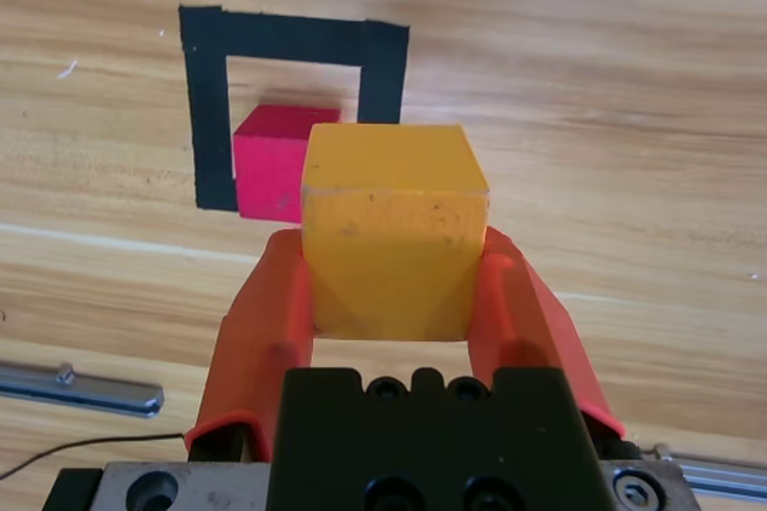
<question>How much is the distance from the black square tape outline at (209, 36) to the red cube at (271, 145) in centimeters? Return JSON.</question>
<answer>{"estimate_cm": 6.6}</answer>
